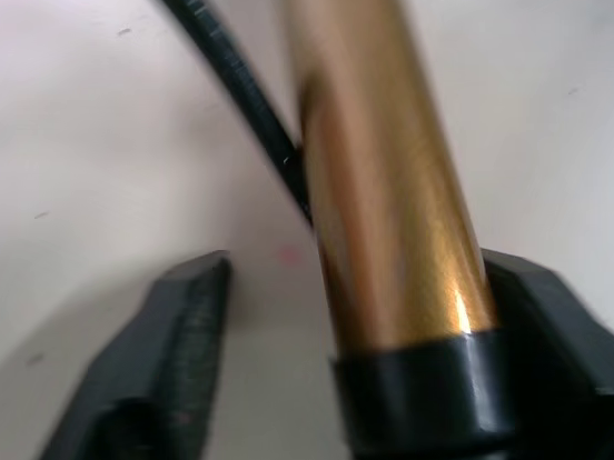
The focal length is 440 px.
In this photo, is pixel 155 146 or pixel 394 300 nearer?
pixel 394 300

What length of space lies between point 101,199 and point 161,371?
2.32 inches

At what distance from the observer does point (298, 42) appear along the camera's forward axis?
0.084m

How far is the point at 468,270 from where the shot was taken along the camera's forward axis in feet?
0.225

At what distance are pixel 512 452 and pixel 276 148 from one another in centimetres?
6.4

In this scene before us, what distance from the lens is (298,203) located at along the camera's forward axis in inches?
3.47

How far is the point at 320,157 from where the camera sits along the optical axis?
3.01 inches

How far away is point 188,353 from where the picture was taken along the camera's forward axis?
7.0 centimetres

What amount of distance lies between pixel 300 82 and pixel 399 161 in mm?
26

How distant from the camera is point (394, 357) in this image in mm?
65

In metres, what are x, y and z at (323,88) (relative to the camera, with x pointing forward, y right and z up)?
(0.078, 0.003, 0.025)

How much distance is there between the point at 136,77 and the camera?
0.114 m

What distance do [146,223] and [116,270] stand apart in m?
0.013

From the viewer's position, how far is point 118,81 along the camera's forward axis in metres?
0.113

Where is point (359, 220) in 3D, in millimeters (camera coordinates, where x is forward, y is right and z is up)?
(70, 8, 2)

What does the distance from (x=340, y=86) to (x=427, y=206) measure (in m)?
0.026

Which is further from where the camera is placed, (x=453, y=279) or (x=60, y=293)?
(x=60, y=293)

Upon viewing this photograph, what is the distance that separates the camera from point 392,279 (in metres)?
0.067

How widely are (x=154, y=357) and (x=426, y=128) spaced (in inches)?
2.24

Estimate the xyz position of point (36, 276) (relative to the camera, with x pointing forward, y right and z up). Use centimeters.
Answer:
(9.9, -6.2, -1.1)

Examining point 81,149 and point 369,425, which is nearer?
point 369,425
